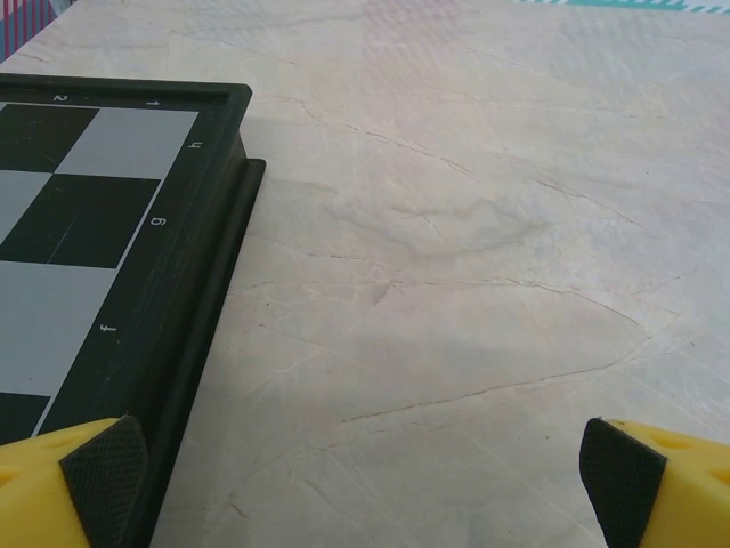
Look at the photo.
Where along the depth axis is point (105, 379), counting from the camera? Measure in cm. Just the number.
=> 11.1
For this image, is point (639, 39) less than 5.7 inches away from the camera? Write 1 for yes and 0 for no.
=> 0
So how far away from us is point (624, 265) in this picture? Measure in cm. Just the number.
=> 18.6
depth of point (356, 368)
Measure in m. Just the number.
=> 0.157
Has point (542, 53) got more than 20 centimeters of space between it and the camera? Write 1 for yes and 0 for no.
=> 1
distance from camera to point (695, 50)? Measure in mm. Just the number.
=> 295
